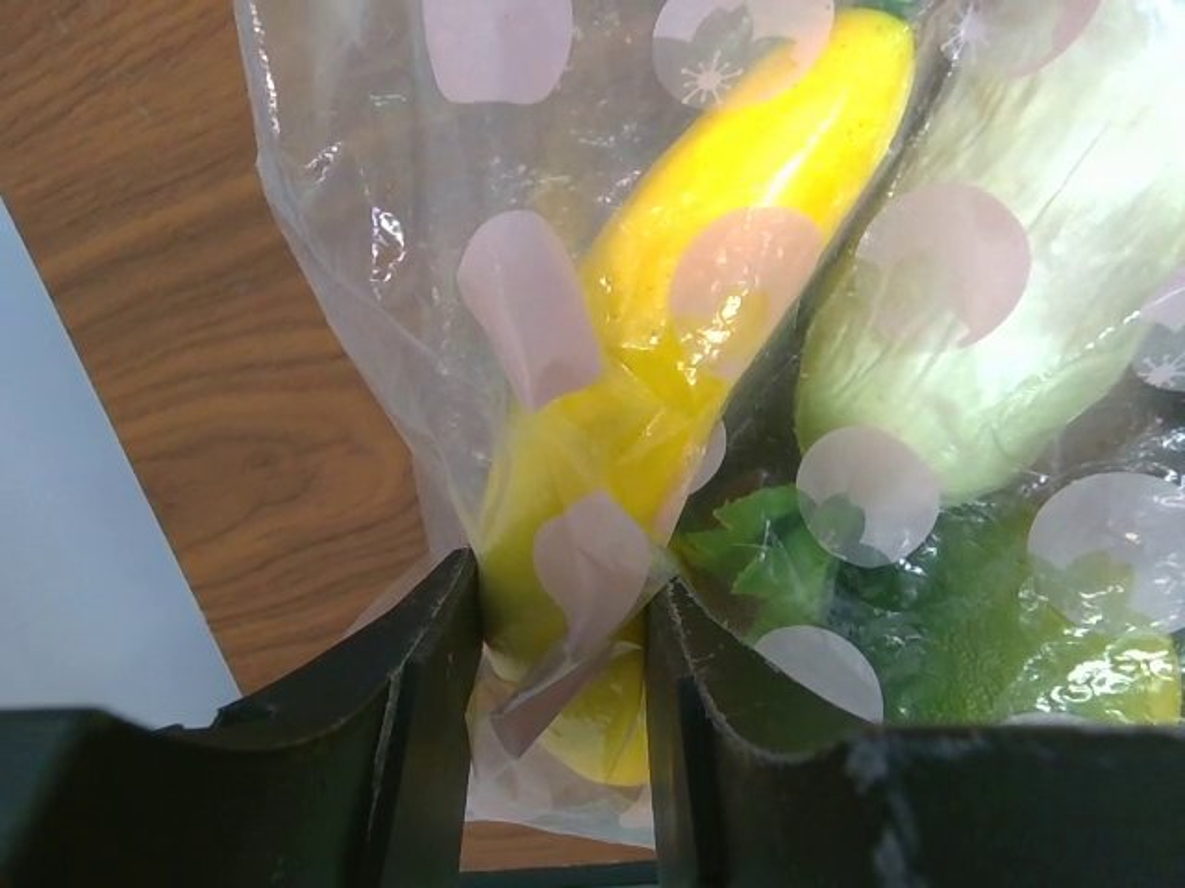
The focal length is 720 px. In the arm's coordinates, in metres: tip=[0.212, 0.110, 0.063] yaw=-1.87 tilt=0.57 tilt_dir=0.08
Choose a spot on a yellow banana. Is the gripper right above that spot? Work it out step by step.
Yellow banana: at (800, 148)
Going straight down, the gripper lands at: (564, 569)
Error right in the image ≈ 0.040 m
Error up in the image ≈ 0.079 m
Image right, in the arm's axes = (cos(yaw), sin(yaw)) = (cos(-1.87), sin(-1.87)) = (-0.295, -0.956)
Image up, in the arm's axes = (-sin(yaw), cos(yaw)) = (0.956, -0.295)
Move = error right × image right + error up × image up = 0.040 × (-0.295, -0.956) + 0.079 × (0.956, -0.295) = (0.064, -0.062) m
Target = tip + move = (0.212, 0.110) + (0.064, -0.062) = (0.276, 0.048) m
Distance to move = √(0.064² + (-0.062)²) = 0.089 m
Lined up (within 0.02 m)? 0.089 ≥ 0.02, so no
